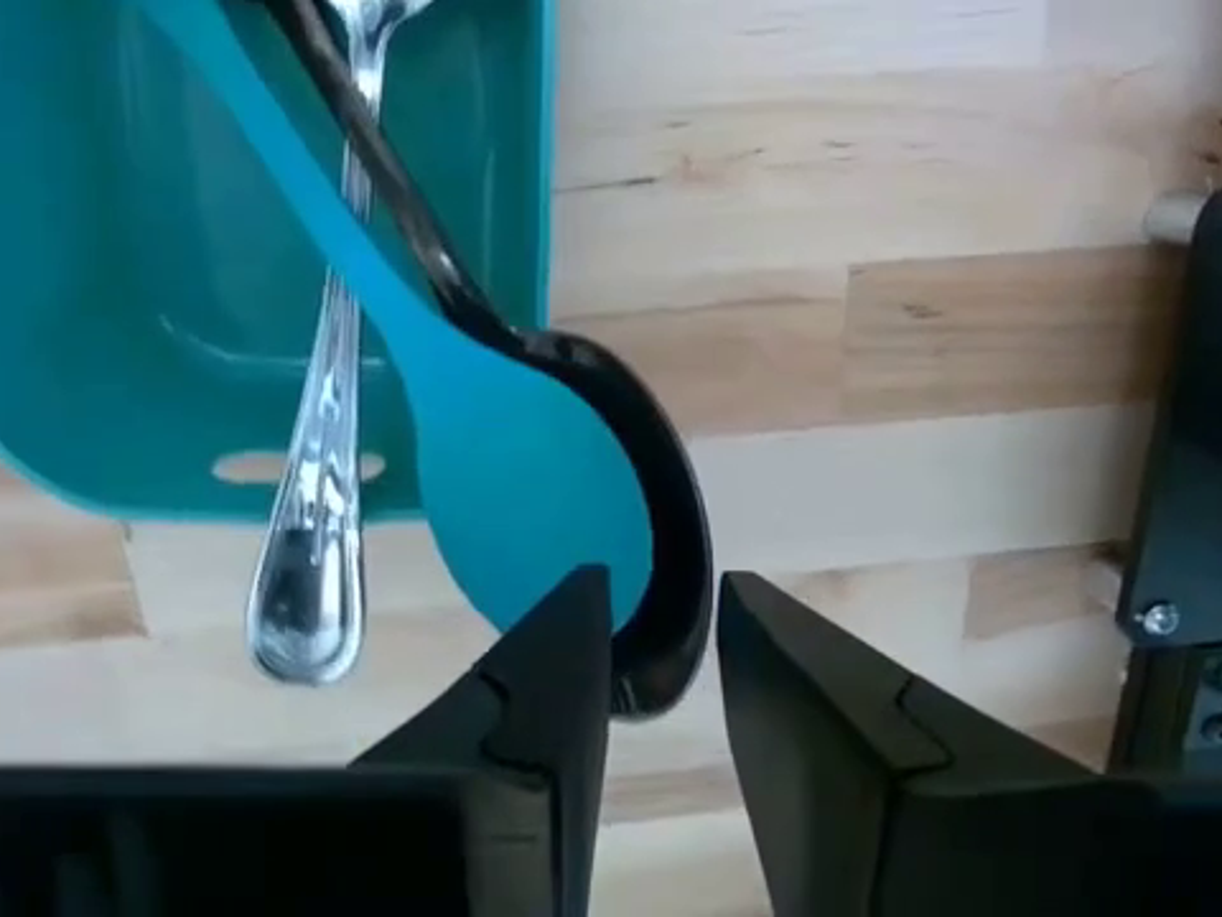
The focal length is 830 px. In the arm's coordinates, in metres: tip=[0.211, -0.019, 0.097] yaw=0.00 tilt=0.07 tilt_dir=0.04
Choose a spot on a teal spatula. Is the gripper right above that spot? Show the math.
Teal spatula: pixel (530, 487)
Going straight down, the gripper lands at: (651, 538)
Error right in the image ≈ -0.018 m
Error up in the image ≈ 0.004 m
Image right, in the arm's axes = (cos(yaw), sin(yaw)) = (cos(0.00), sin(0.00)) = (1.000, 0.000)
Image up, in the arm's axes = (-sin(yaw), cos(yaw)) = (0.000, 1.000)
Move = error right * image right + error up * image up = -0.018 * (1.000, 0.000) + 0.004 * (0.000, 1.000) = (-0.018, 0.004) m
Target = tip + move = (0.211, -0.019) + (-0.018, 0.004) = (0.193, -0.015) m
Length of the move = sqrt((-0.018)^2 + 0.004^2) = 0.018 m
Lined up (within 0.02 m)? 0.018 < 0.02, so yes
